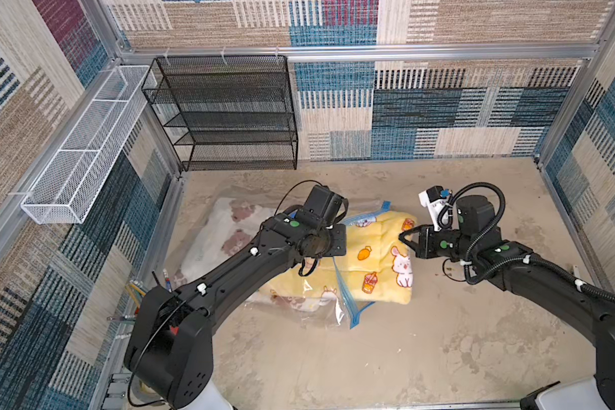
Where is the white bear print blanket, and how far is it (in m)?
(231, 220), 1.039 m
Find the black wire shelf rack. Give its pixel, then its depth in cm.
(217, 115), 112.5 cm
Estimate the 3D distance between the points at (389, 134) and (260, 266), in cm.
75.8
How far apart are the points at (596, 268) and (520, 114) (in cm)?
47.8
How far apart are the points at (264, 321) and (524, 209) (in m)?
0.790
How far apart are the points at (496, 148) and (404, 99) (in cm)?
37.3
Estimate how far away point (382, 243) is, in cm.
85.9
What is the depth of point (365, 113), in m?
1.132
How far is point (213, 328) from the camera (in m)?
0.451
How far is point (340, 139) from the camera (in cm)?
120.1
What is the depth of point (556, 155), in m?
1.195
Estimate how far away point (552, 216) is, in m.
1.095
